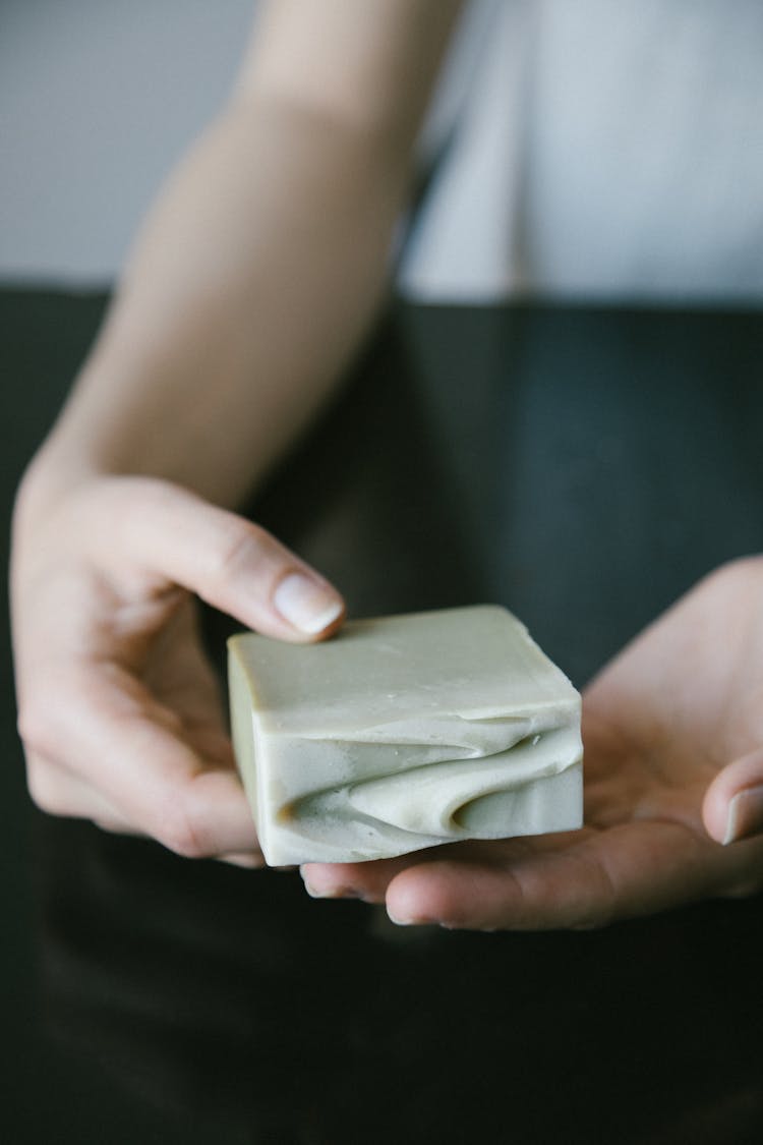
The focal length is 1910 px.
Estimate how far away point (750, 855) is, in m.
0.405
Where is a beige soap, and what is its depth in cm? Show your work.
Location: (404, 735)
Edges: (236, 745), (579, 729)
Size in the image = √((579 - 236)² + (745 - 729)²) = 343 px
Real size ≈ 7.0 cm
Depth = focal length · real size / size in the image = 1910 · 7.0 / 343 = 39.0 cm
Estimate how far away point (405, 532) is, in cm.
56.3
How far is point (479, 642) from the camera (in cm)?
41.1
